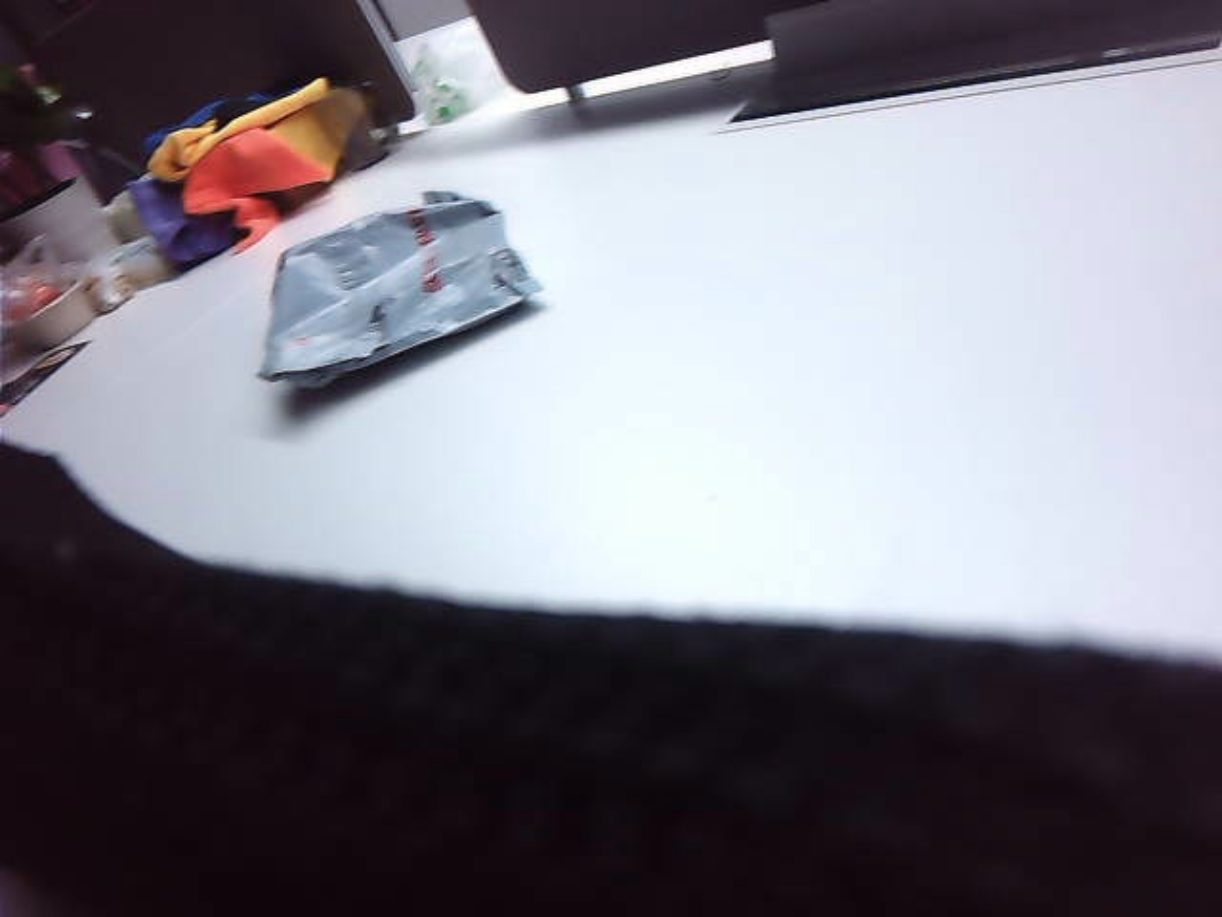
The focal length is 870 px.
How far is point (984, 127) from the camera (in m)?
0.62
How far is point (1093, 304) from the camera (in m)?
0.41
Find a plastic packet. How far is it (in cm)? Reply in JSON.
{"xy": [396, 281], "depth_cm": 72.0}
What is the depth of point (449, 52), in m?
1.36
